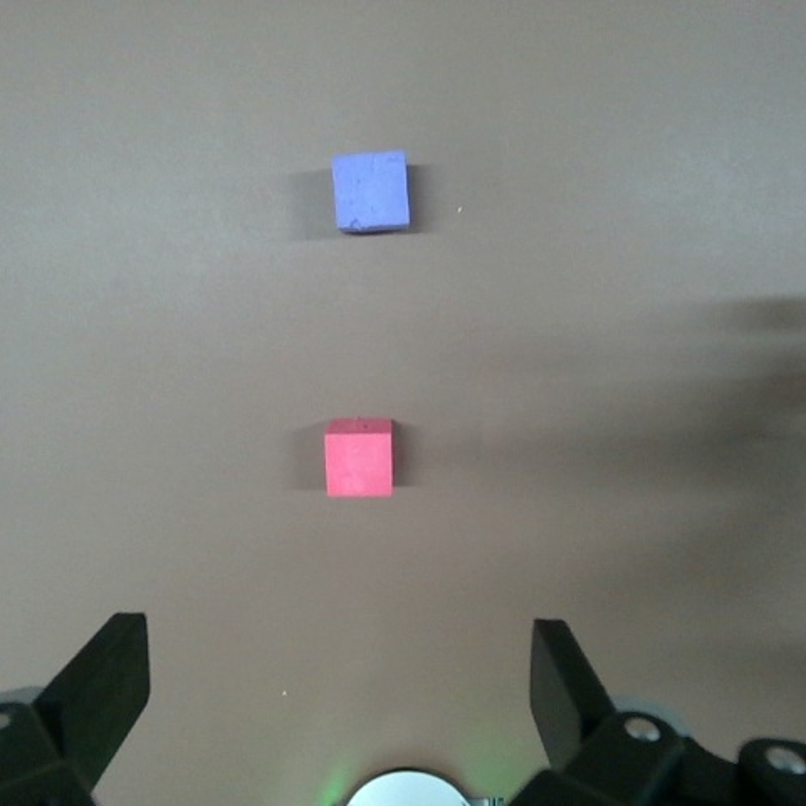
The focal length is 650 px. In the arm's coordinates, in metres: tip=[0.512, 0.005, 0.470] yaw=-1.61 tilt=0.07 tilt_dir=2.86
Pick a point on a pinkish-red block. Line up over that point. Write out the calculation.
Pinkish-red block: at (355, 444)
Going straight down, the gripper lands at: (379, 395)
Error right in the picture ≈ -0.022 m
Error up in the picture ≈ -0.036 m
Picture right, in the arm's axes = (cos(yaw), sin(yaw)) = (cos(-1.61), sin(-1.61)) = (-0.039, -0.999)
Picture up, in the arm's axes = (-sin(yaw), cos(yaw)) = (0.999, -0.039)
Move = error right * picture right + error up * picture up = -0.022 * (-0.039, -0.999) + (-0.036) * (0.999, -0.039) = (-0.035, 0.023) m
Goal = tip + move = (0.512, 0.005) + (-0.035, 0.023) = (0.477, 0.028) m
Length of the move = sqrt((-0.035)^2 + 0.023^2) = 0.042 m
Lined up to begin with (within 0.02 m)? 0.042 >= 0.02, so no
